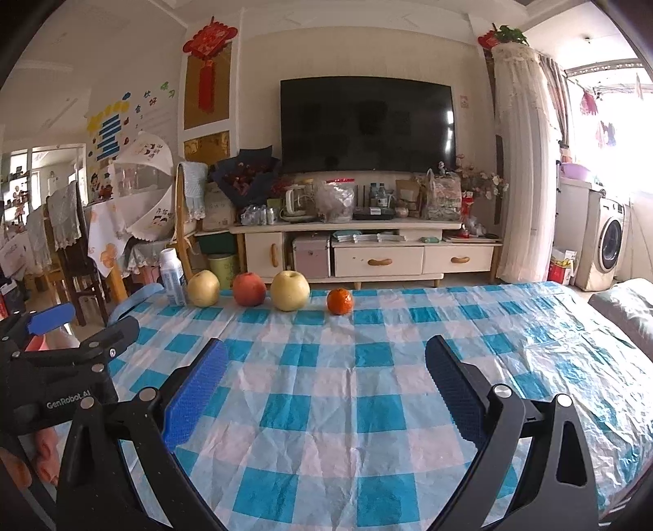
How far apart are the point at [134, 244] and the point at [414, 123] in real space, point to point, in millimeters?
about 2062 millimeters
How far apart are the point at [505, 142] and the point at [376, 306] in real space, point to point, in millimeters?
about 1743 millimeters
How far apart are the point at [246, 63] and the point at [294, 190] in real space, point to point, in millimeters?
about 1153 millimeters
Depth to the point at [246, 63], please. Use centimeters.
about 134.5 centimeters
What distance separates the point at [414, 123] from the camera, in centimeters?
about 144.5 centimeters
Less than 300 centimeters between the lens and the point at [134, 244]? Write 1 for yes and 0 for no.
1
